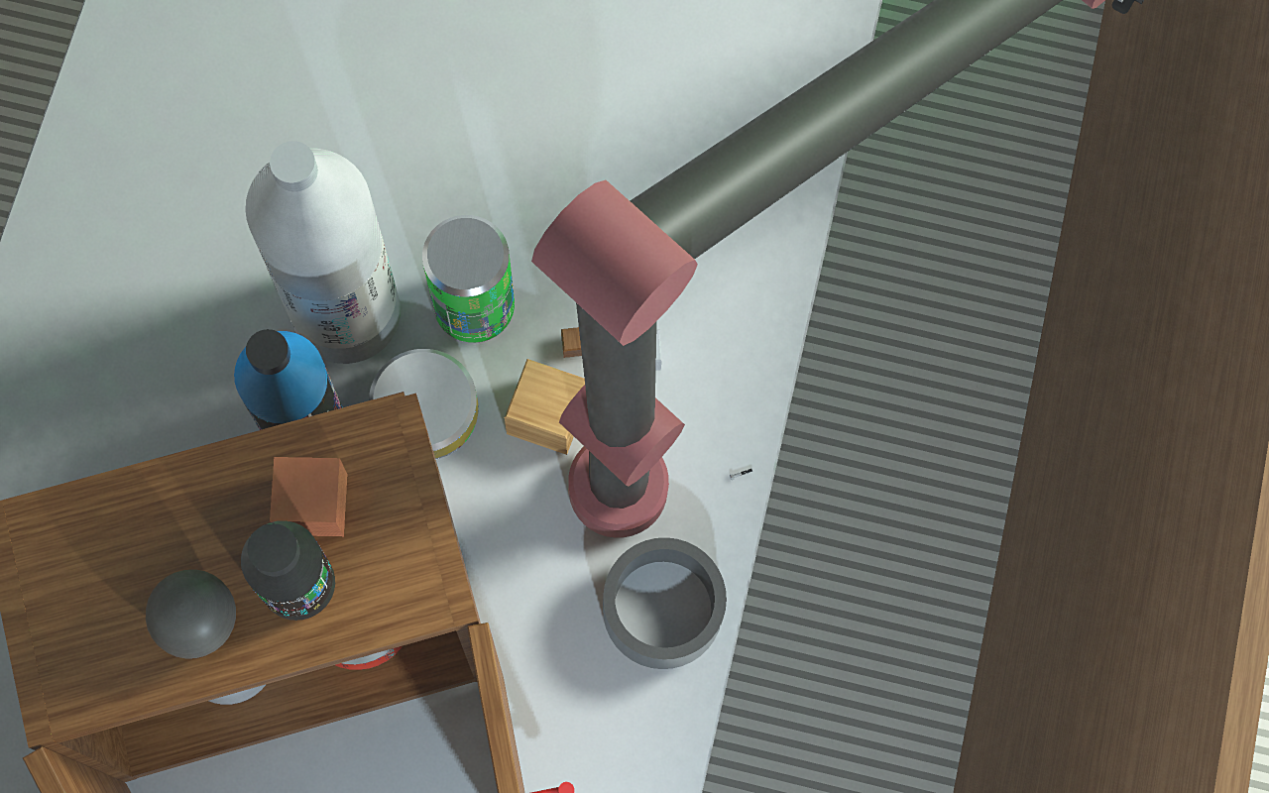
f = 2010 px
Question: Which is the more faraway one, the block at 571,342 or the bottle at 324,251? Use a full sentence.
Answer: Ranking the block at 571,342 and the bottle at 324,251 by depth, the farther comes out as the block.

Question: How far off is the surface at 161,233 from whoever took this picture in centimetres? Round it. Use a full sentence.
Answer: Along the camera's viewing axis, the surface at 161,233 is 165 cm out.

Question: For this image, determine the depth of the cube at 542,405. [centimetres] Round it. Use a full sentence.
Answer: The cube at 542,405 lies at roughly 156 cm from the camera.

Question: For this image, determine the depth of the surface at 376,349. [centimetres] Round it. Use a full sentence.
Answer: The camera is separated from the surface at 376,349 by 162 cm.

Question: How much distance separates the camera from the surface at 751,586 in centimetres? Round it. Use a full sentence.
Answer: The photo places the surface at 751,586 at a depth of 226 cm.

